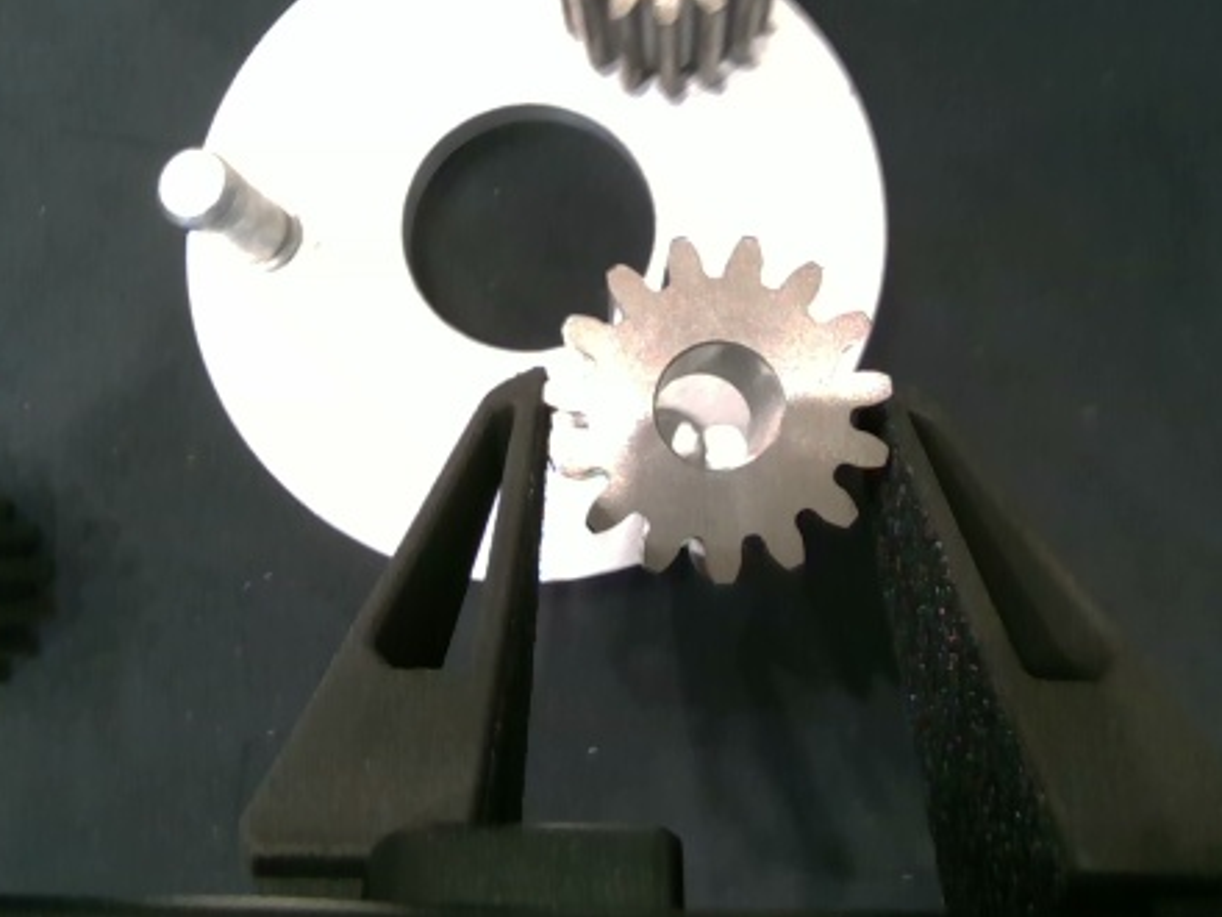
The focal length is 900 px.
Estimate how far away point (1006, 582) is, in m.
0.090
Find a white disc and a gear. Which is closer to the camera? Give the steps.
White disc: pixel (420, 45), depth ≈ 18.4 cm
Gear: pixel (637, 404), depth ≈ 10.6 cm
Compare the depths: 10.6 < 18.4
Closer: gear
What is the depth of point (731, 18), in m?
0.162
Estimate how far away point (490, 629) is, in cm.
7.8
